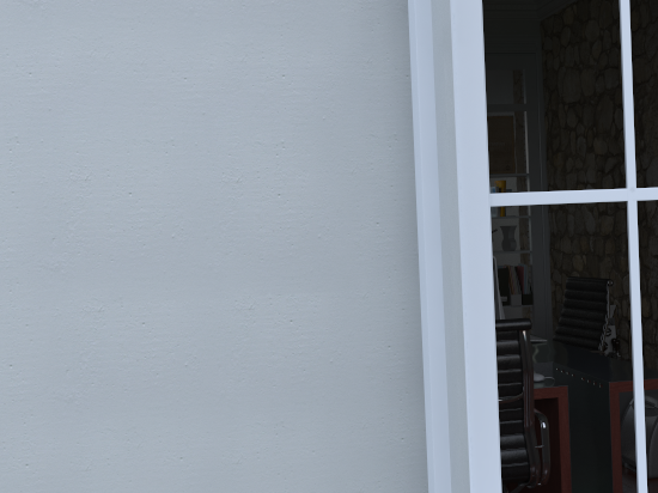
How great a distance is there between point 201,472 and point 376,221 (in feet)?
1.76

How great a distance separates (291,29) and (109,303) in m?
0.57

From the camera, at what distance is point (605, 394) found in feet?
12.9

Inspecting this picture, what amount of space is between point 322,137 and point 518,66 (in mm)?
5974

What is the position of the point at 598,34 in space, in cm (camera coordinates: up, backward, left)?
(134, -656, -170)

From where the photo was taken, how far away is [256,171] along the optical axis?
6.17 ft

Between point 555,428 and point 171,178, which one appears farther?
point 555,428

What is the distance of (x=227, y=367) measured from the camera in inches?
74.0

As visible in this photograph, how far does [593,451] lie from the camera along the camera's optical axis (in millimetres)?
4090

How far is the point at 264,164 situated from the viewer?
188cm

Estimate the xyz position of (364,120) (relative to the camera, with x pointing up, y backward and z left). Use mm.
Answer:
(227, -1905, -64)

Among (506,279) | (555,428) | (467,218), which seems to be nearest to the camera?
(467,218)

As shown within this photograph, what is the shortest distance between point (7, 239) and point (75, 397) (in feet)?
0.95

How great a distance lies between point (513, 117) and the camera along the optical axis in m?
8.42

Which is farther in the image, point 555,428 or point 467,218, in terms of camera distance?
point 555,428

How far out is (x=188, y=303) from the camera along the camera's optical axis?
6.13 ft

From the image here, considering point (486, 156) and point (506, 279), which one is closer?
point (486, 156)

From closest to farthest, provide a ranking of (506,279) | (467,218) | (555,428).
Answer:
(467,218) < (555,428) < (506,279)

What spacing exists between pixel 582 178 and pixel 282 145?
5372 millimetres

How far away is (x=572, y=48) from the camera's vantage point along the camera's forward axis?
700cm

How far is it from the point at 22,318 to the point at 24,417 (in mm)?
166

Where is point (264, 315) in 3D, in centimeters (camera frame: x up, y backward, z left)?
(-12, -189, 11)

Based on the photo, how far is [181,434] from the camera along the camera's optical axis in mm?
1872
